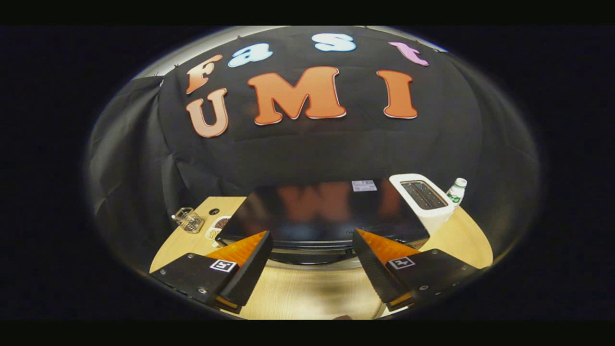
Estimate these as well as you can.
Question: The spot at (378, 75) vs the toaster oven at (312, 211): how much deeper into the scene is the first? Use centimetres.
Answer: 11.5 centimetres

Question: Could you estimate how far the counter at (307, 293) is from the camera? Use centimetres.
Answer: 26.1 centimetres

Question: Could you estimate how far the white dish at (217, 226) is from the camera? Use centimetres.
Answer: 54.2 centimetres

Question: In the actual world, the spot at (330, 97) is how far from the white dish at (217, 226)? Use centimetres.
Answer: 72.5 centimetres

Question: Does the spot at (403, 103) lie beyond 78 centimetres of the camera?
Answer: no

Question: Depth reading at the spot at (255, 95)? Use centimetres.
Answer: 51.3 centimetres

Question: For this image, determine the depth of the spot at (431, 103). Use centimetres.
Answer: 44.2 centimetres

